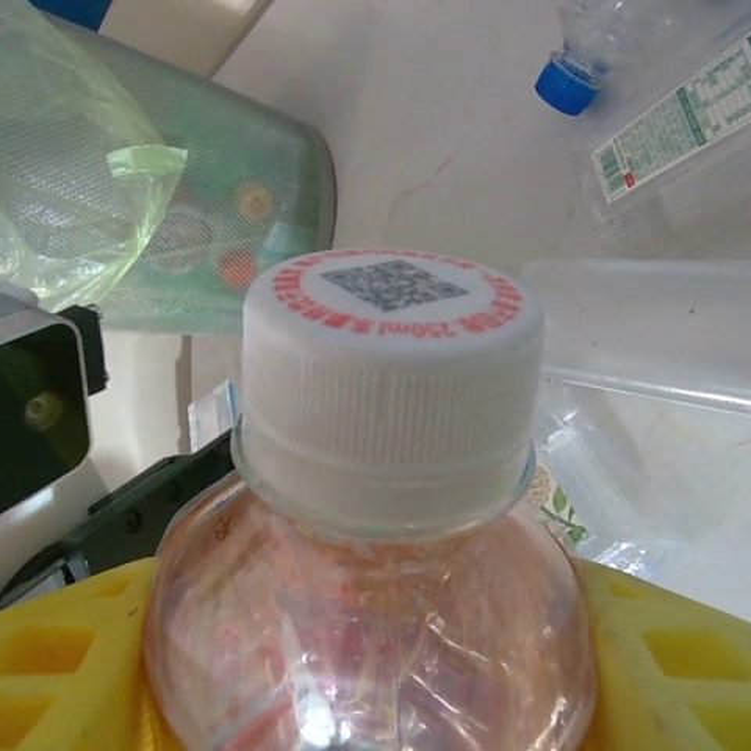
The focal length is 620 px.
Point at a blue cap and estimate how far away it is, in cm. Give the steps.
Position in the image: (567, 89)
Opposite edges: (543, 71), (589, 105)
Size in pixels = sqrt((589 - 543)**2 + (105 - 71)**2) = 57 px
Real size ~ 3.0 cm
Depth = focal length * real size / size in pixels = 620 * 3.0 / 57 = 32.6 cm
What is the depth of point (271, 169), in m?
0.488
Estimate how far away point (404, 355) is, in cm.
6.2
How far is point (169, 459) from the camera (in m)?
0.198
